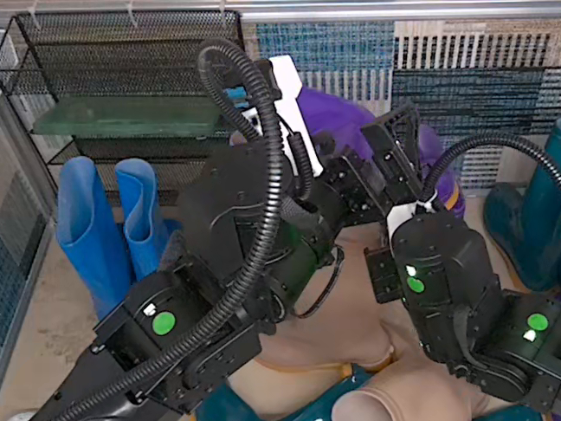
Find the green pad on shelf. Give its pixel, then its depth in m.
(67, 116), 0.997 m
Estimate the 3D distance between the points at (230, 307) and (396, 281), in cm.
29.2
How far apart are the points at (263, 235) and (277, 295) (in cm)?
10.8
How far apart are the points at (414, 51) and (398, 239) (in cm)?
62.8
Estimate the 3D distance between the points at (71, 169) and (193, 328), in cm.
61.9
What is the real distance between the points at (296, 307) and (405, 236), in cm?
11.5
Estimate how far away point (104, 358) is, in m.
0.416
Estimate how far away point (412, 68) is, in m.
1.072
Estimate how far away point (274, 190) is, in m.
0.332
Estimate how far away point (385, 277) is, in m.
0.633
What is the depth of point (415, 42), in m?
1.035
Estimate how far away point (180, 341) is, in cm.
40.7
